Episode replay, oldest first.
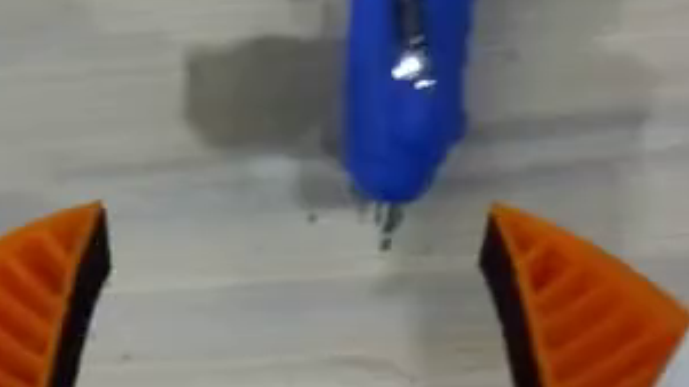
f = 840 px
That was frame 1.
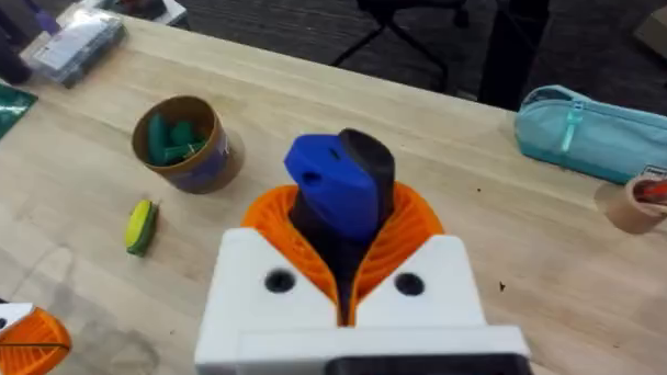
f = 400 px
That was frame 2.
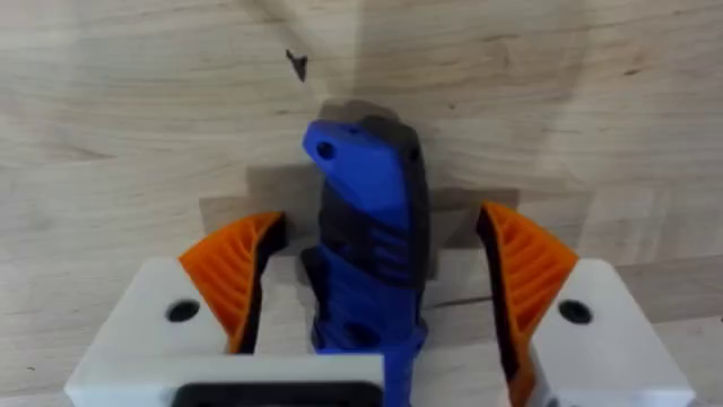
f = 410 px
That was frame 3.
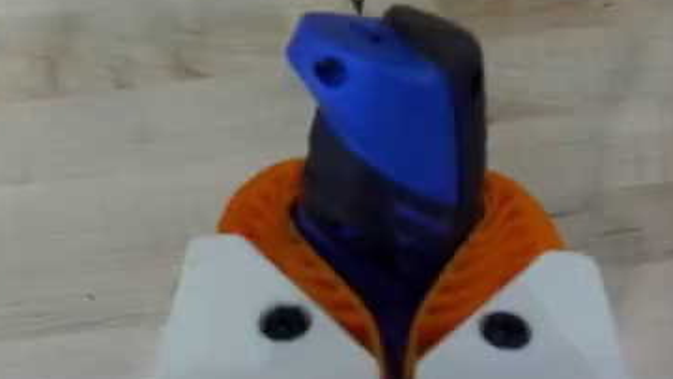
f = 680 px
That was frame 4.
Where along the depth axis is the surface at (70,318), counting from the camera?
16.3 inches
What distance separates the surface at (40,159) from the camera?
15.6 inches
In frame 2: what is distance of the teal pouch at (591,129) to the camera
21.4 inches
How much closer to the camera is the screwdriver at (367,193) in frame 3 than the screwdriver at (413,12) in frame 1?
5.0 inches
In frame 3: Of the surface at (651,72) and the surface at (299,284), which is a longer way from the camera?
the surface at (299,284)
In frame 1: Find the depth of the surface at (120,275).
14.7 inches
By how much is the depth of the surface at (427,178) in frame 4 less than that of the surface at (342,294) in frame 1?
8.7 inches
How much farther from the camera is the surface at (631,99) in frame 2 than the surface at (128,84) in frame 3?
58.9 inches
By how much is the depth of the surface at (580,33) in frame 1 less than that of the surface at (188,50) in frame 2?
22.0 inches
